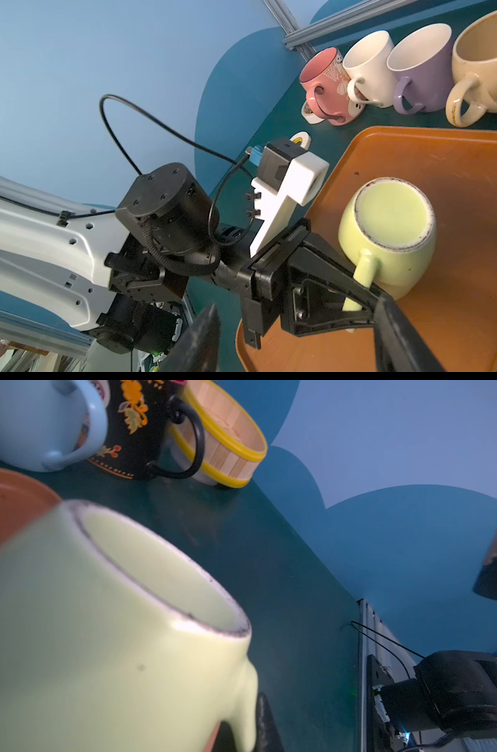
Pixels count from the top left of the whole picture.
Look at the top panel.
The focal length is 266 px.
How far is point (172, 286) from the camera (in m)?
0.273
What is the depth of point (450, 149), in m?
0.347
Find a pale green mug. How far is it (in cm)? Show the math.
Pixel: (390, 230)
Edge pixels: (366, 282), (410, 183)
Apparent span = √((410 − 366)² + (282 − 183)²) = 108 px
Actual span ≈ 8.1 cm
Distance = focal length × actual span ÷ apparent span = 266 × 8.1 ÷ 108 = 19.9 cm
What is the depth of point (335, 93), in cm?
47.7
